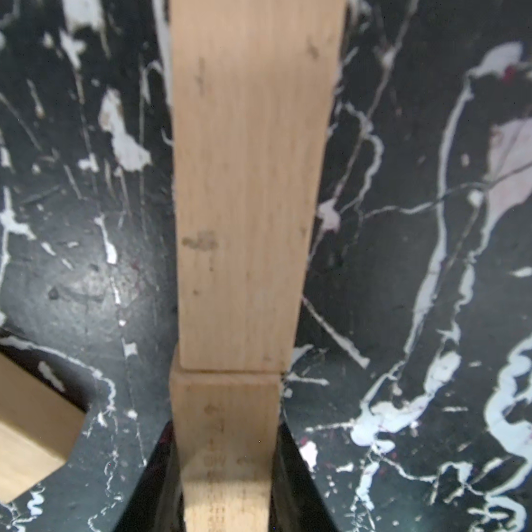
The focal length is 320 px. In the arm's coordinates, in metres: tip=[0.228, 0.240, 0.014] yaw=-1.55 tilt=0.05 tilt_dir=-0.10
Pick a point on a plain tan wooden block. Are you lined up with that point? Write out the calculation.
Plain tan wooden block: at (242, 187)
Spot straight below the gripper: (233, 436)
Offset right in the picture ≈ 0.001 m
Offset up in the picture ≈ 0.073 m
Picture right, in the arm's axes = (cos(yaw), sin(yaw)) = (cos(-1.55), sin(-1.55)) = (0.021, -1.000)
Picture up, in the arm's axes = (-sin(yaw), cos(yaw)) = (1.000, 0.021)
Move = offset right · picture right + offset up · picture up = 0.001 · (0.021, -1.000) + 0.073 · (1.000, 0.021) = (0.073, 0.001) m
Target = tip + move = (0.228, 0.240) + (0.073, 0.001) = (0.301, 0.241) m
Length of the move = √(0.073² + 0.001²) = 0.073 m
Lined up (within 0.02 m)? 0.073 ≥ 0.02, so no
